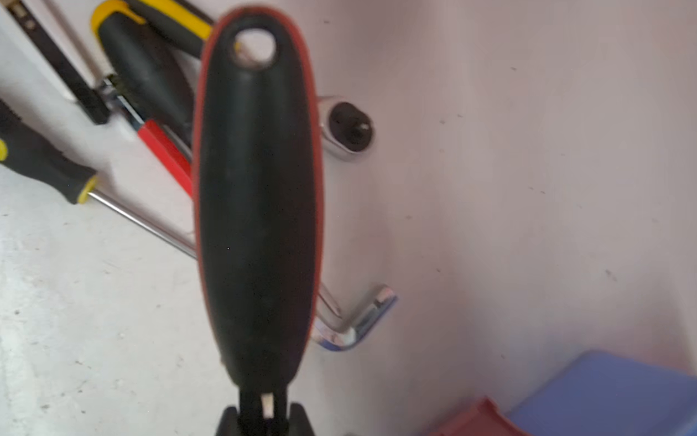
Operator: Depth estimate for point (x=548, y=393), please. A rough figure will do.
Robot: Depth: 27 cm.
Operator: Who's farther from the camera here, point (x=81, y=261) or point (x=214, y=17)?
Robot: Point (x=214, y=17) is the farther one.
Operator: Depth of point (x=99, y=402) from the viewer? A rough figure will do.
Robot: Around 16 cm.
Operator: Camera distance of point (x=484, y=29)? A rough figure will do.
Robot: Close to 26 cm.
